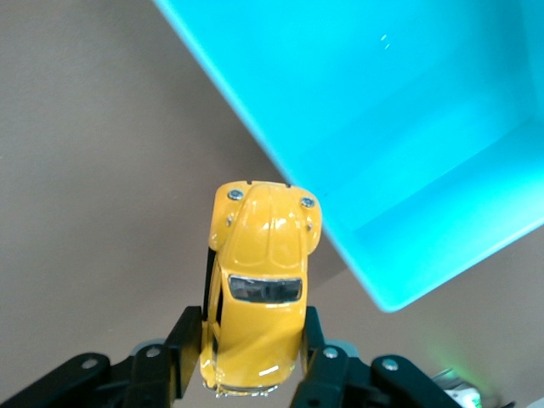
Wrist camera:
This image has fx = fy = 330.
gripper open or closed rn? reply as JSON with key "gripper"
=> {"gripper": "closed"}
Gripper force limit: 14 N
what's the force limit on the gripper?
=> The gripper's force limit is 14 N.
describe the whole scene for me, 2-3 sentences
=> A yellow toy car sits between the two black gripper fingers at the bottom of the frame. A bright blue plastic bin fills the upper right, on a plain grey surface. There's a small pale object with a green glow near the bottom right corner.
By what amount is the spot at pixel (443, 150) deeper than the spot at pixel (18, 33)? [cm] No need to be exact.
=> 10
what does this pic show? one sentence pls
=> A black gripper holding a yellow toy car next to a bright blue bin on a grey surface.
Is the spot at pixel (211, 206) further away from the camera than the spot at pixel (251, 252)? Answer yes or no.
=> Yes.
